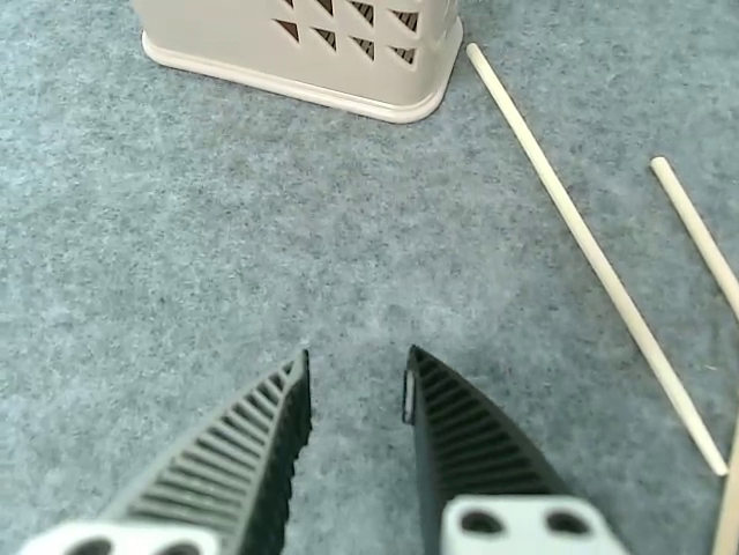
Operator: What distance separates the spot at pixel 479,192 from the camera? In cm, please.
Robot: about 21.2cm
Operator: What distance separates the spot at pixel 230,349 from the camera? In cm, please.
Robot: about 19.4cm
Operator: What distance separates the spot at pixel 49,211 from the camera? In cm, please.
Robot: about 21.9cm
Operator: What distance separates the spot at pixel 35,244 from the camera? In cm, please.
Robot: about 21.3cm
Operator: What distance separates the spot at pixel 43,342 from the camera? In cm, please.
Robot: about 19.7cm
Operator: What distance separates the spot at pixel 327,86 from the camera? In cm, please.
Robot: about 23.0cm
